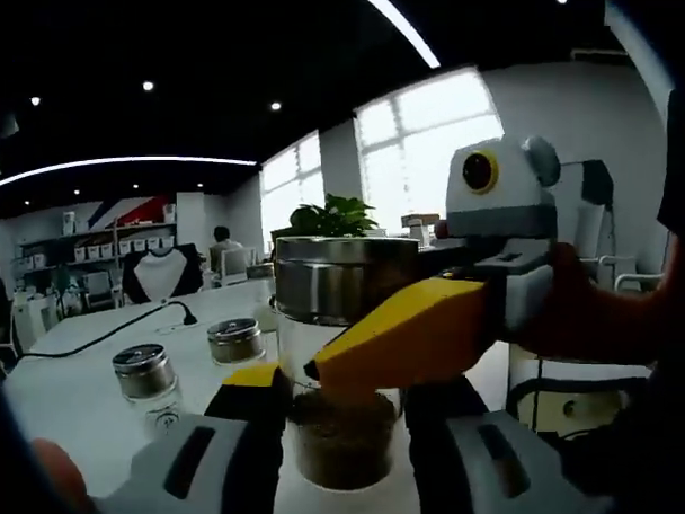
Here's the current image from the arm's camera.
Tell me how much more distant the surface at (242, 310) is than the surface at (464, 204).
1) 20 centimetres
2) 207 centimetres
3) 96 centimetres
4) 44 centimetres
4)
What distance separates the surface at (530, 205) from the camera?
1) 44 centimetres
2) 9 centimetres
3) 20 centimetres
2)
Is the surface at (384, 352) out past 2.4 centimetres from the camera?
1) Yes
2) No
1)
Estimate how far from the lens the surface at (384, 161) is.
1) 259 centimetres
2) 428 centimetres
1)
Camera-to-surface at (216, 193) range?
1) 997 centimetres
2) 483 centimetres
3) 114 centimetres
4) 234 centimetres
2)
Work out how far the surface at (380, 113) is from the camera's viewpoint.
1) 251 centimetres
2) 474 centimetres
1)
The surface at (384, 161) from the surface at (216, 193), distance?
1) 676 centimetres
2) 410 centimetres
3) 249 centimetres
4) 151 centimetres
2)
